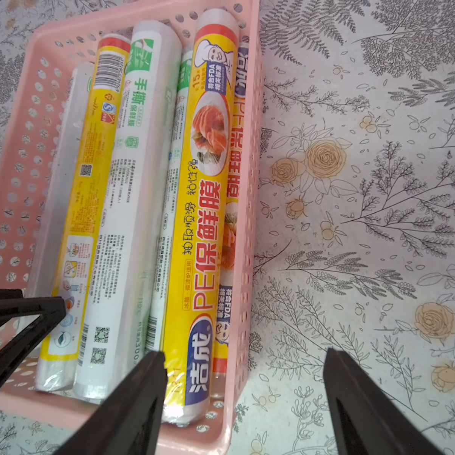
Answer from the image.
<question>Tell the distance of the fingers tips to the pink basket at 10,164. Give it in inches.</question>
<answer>12.7 in</answer>
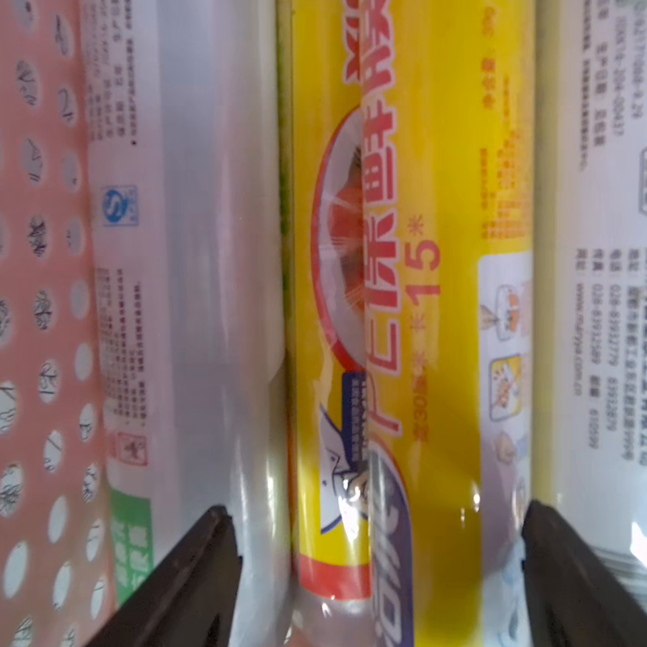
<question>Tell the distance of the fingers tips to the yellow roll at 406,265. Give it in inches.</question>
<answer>2.0 in</answer>
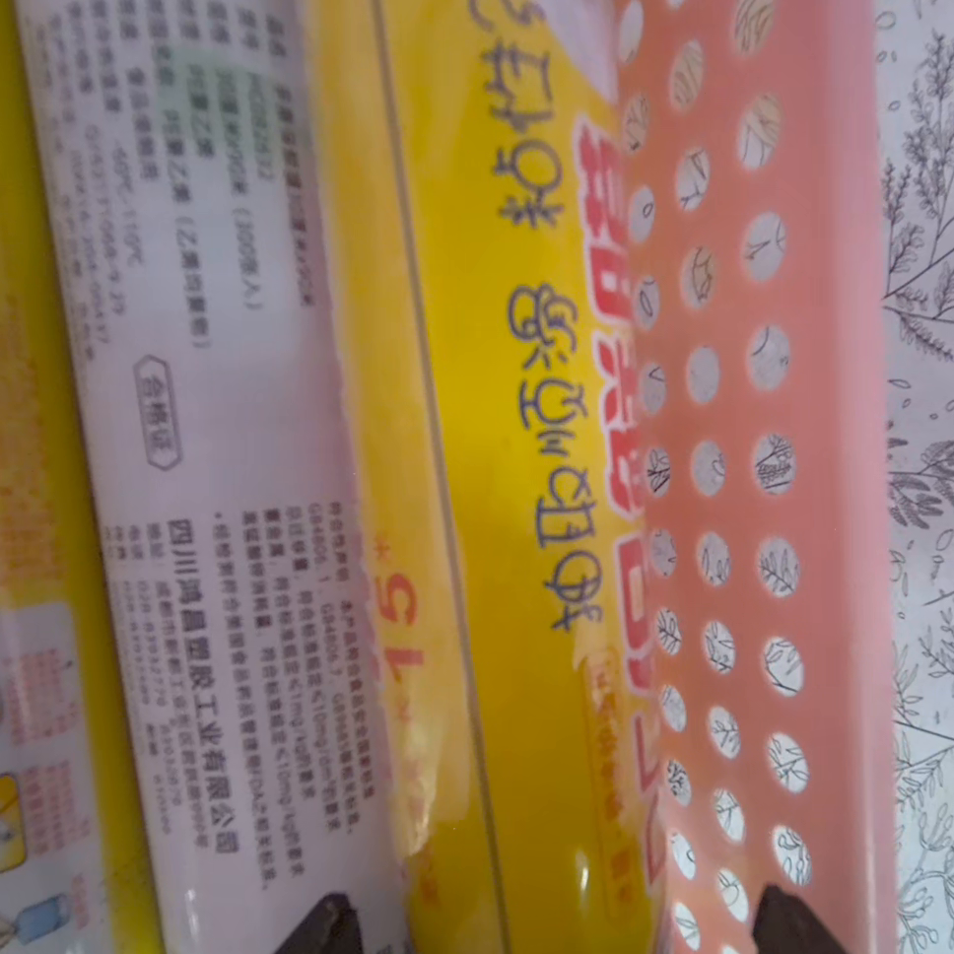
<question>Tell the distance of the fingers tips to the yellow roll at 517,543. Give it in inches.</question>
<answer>2.0 in</answer>
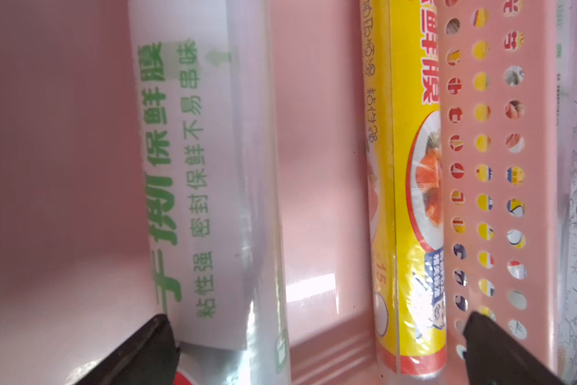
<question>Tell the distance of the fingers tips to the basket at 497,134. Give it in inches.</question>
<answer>4.7 in</answer>
